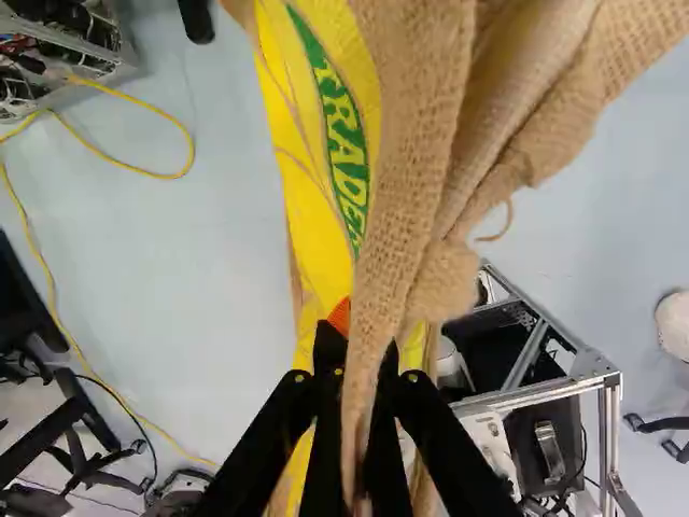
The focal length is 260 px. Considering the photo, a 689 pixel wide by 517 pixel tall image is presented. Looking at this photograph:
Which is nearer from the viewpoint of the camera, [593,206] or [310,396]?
[310,396]

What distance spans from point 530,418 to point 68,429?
6.350 feet

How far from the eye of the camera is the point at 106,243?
963 mm

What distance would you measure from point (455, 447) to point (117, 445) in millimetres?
2097

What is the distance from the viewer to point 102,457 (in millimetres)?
1373

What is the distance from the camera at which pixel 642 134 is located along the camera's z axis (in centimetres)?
70.7

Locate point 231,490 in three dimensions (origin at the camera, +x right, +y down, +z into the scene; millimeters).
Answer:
(-39, 71, 81)

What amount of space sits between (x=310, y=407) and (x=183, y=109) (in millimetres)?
986

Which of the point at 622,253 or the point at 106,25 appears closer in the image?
the point at 106,25

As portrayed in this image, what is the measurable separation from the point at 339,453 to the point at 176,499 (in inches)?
77.38

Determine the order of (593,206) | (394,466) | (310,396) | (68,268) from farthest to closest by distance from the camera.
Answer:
1. (68,268)
2. (593,206)
3. (310,396)
4. (394,466)

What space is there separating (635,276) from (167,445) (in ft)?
7.385

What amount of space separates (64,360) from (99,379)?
0.612ft

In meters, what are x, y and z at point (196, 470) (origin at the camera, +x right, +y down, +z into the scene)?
(-0.897, 1.144, 1.433)

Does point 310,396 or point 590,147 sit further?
point 590,147

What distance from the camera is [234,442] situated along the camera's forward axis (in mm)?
1318

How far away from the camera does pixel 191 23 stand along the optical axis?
2.180 ft

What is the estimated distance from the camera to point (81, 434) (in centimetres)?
134.7

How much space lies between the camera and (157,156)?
0.830m

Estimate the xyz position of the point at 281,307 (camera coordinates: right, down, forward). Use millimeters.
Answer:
(-286, 152, 1010)

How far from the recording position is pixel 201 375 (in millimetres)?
1168

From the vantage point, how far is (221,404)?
122.6 centimetres

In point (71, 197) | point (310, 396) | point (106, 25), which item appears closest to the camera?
point (310, 396)
